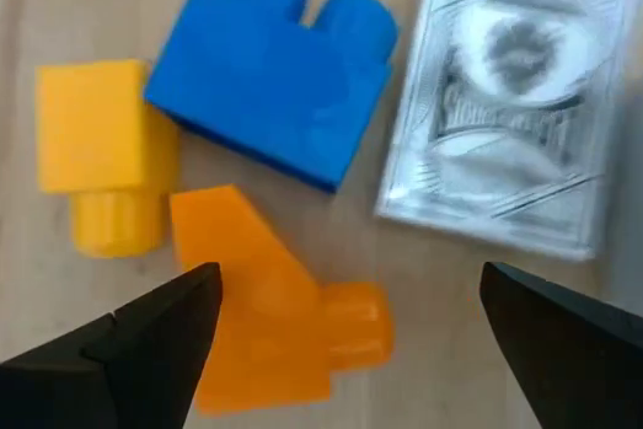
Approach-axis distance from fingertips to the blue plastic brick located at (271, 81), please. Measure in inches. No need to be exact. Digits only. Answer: 1
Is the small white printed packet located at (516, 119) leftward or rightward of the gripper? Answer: right
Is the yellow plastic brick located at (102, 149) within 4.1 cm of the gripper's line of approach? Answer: nope
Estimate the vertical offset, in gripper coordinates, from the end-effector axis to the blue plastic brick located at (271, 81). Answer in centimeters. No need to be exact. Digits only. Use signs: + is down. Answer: -5
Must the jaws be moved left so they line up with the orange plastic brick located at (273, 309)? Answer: yep
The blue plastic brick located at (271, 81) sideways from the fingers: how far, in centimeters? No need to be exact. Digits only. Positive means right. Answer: -2
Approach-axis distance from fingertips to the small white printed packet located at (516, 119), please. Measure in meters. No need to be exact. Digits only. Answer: 0.03
